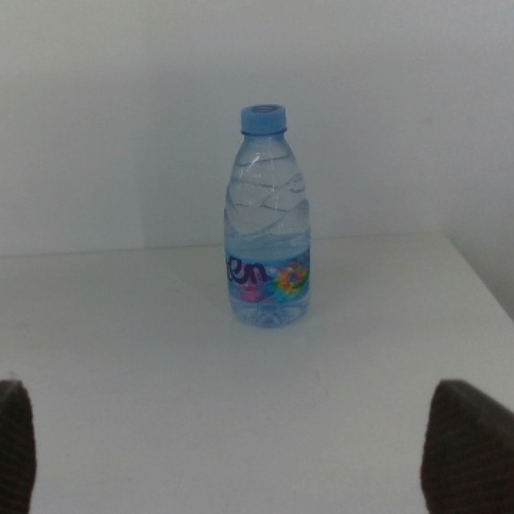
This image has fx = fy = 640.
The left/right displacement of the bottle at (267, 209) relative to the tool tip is 4 centimetres to the right.
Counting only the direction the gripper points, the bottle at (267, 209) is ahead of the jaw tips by 35 centimetres.
